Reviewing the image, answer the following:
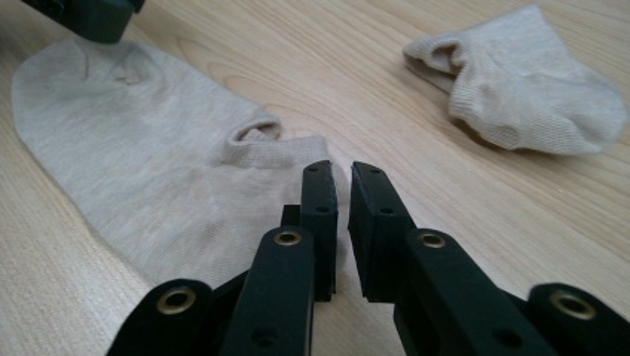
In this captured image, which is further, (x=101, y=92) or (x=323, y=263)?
(x=101, y=92)

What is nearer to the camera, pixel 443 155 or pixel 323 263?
pixel 323 263

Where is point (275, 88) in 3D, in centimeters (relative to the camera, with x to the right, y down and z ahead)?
(-2.0, -4.7, 16.8)

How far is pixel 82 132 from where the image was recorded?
0.148 m

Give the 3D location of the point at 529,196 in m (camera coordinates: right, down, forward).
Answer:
(0.093, 0.008, 0.139)

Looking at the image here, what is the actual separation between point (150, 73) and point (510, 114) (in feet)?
0.562

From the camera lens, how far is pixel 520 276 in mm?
120

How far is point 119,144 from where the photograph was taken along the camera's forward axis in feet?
0.474

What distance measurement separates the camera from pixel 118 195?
12.8cm

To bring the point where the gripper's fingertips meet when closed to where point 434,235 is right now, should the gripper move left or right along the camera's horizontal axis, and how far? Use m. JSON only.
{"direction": "right", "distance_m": 0.017}

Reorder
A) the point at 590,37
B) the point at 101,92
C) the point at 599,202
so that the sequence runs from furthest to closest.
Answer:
the point at 590,37
the point at 101,92
the point at 599,202

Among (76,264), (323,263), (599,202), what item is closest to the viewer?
(323,263)

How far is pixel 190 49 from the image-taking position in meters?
0.182

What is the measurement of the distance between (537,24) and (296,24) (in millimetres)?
134

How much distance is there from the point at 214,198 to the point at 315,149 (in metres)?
0.043

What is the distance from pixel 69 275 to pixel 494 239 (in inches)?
6.33

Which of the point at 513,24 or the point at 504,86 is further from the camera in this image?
the point at 513,24

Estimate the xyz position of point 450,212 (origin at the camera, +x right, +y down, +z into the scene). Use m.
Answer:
(0.056, 0.015, 0.133)

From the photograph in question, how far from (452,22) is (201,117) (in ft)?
0.542

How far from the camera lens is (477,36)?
16.4cm

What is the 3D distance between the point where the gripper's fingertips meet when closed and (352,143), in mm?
45

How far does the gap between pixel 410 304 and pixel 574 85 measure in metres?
0.142

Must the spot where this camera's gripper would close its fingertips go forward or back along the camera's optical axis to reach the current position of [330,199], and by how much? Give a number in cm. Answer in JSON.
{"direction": "back", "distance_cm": 3.2}

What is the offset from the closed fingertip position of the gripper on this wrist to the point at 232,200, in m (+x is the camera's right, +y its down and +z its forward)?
(-0.040, 0.002, 0.012)

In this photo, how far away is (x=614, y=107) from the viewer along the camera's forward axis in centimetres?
13.4

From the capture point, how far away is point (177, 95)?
0.521ft

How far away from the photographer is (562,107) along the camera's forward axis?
0.137 metres
